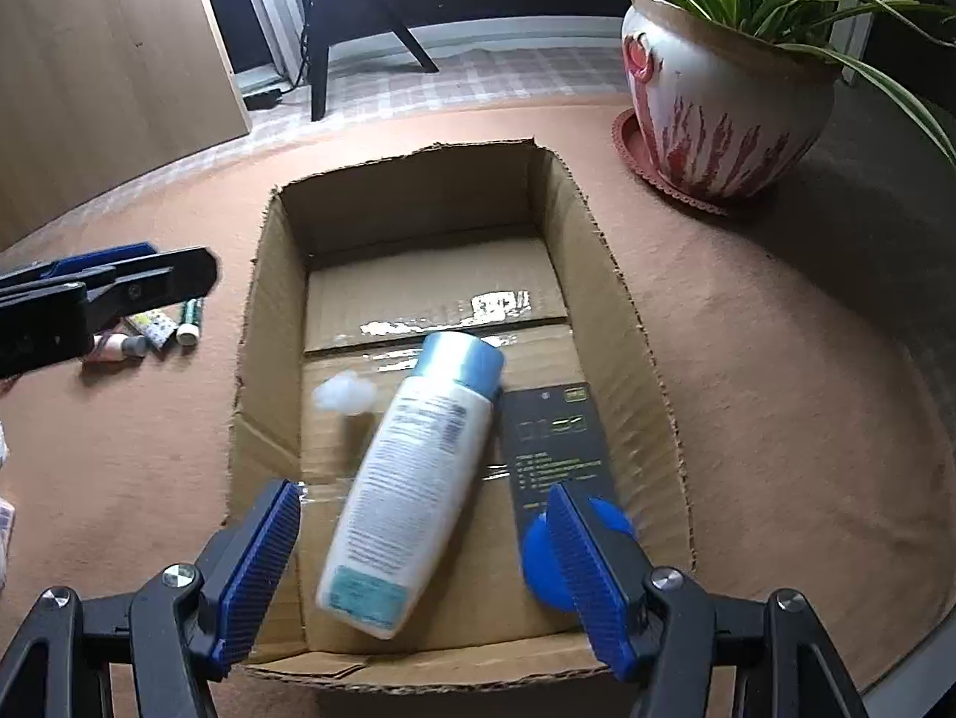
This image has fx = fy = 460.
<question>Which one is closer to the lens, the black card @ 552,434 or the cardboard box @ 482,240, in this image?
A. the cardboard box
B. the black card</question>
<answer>B</answer>
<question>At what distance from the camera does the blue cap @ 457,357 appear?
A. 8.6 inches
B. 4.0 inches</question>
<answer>A</answer>
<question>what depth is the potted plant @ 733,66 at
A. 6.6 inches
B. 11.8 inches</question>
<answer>A</answer>
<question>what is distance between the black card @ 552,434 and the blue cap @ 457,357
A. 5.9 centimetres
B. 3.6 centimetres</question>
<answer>A</answer>
